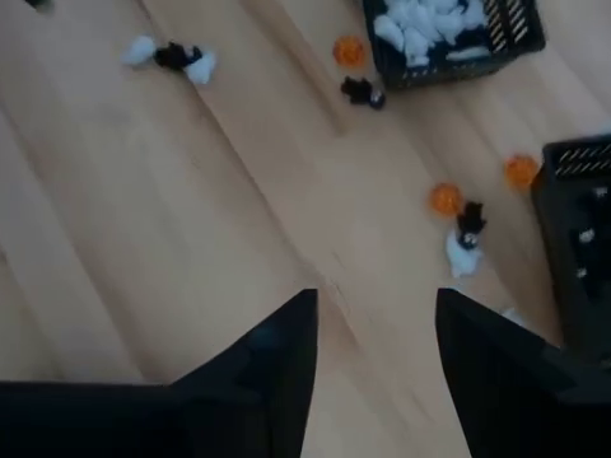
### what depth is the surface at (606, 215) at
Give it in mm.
281 mm.

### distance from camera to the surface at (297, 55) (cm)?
Roughly 32.7 cm from the viewpoint.

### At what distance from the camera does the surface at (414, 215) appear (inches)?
I'd say 11.8 in.

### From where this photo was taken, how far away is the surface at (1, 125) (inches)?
Around 13.3 in.

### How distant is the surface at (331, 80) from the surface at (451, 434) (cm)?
It's about 27.0 cm.

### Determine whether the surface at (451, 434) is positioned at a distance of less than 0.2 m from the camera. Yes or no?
no

